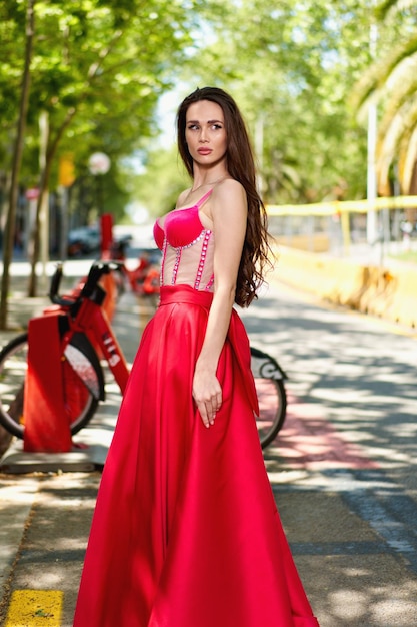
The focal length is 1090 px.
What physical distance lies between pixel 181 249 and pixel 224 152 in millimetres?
344

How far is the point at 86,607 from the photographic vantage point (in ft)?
11.5

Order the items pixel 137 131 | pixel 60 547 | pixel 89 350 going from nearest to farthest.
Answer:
pixel 60 547 → pixel 89 350 → pixel 137 131

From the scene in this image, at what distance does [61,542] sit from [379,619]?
1655mm

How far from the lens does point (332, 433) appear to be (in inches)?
306

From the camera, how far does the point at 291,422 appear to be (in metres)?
8.19

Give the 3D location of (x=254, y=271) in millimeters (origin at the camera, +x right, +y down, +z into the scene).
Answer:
(153, -138, 3615)

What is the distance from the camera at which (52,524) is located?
539cm

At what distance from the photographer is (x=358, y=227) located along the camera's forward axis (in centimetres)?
2364

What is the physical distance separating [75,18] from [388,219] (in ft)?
22.5

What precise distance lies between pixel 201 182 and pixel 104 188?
237 feet

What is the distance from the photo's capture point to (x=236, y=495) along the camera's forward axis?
135 inches

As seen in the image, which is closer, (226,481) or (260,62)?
(226,481)

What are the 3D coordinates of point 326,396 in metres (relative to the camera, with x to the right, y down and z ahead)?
(1.02, 0.71, 9.38)

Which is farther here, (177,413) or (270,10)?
(270,10)

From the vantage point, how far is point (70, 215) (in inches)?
2613

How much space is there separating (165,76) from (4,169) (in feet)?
39.7

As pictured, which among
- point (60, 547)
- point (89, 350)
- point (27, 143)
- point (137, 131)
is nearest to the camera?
point (60, 547)

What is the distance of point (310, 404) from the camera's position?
8.98m

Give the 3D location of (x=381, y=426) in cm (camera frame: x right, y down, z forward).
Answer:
(127, 83, 802)

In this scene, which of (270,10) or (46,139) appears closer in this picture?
(46,139)

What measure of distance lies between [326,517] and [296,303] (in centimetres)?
1532

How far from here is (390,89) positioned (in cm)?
2216
